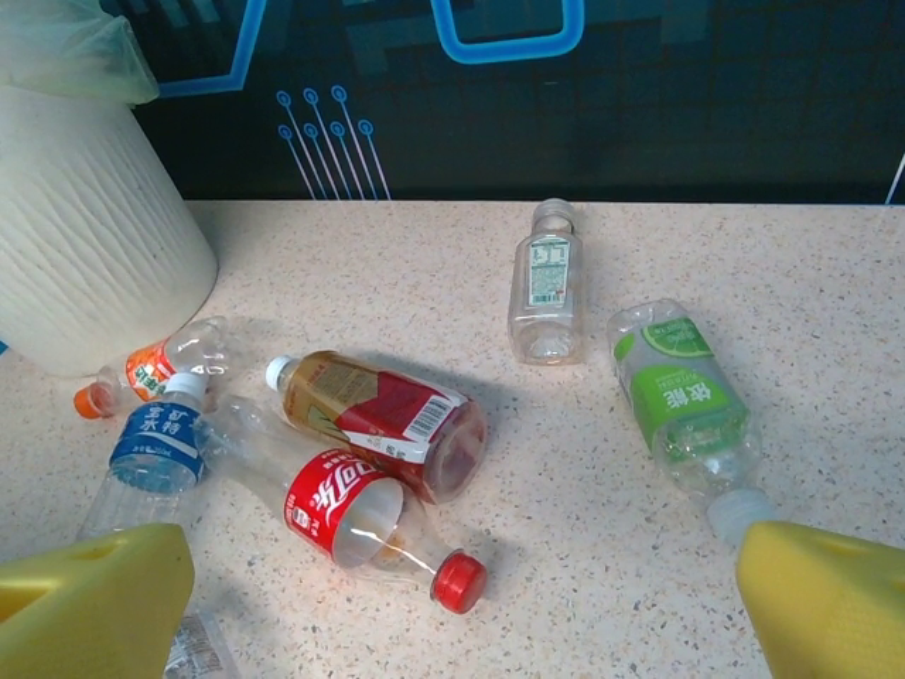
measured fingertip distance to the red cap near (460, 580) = 8.8 inches.
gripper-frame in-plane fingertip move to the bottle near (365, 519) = 2.1 inches left, then 6.4 inches down.
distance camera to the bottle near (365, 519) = 12.8 inches.
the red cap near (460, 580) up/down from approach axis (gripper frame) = 6.8 inches down.
